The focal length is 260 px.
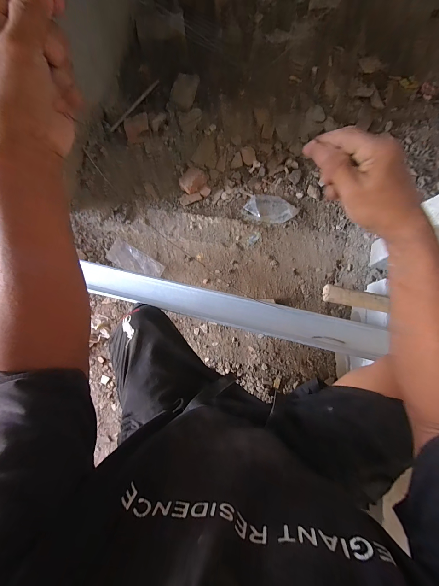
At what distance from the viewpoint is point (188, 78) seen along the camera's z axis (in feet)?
3.002

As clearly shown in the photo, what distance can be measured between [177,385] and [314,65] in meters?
1.284

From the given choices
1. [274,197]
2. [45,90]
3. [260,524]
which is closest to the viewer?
[45,90]

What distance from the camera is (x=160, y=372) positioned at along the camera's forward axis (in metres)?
0.495

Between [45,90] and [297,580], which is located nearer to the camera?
[297,580]

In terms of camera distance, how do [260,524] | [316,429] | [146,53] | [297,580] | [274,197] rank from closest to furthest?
[297,580]
[260,524]
[316,429]
[274,197]
[146,53]

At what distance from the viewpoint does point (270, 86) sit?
0.987 metres

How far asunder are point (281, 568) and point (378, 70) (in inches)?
57.96

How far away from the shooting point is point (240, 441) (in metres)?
0.363

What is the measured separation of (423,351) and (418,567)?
165 millimetres

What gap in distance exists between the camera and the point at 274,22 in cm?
107.8

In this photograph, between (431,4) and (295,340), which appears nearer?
(295,340)

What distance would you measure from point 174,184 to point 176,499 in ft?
2.947

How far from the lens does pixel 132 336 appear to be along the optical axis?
20.26 inches

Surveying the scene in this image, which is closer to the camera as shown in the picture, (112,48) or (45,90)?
(45,90)

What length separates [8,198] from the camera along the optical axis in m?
0.201

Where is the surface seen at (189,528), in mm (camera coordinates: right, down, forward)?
(-24, 184, 200)

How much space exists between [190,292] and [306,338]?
289 millimetres

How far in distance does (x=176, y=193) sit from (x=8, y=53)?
75.2 cm

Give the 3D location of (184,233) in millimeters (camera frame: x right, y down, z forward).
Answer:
(-118, -199, 855)

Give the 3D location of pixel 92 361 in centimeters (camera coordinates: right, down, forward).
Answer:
(-40.3, 21.7, 81.2)

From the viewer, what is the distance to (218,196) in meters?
0.903

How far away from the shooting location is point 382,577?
0.177 m
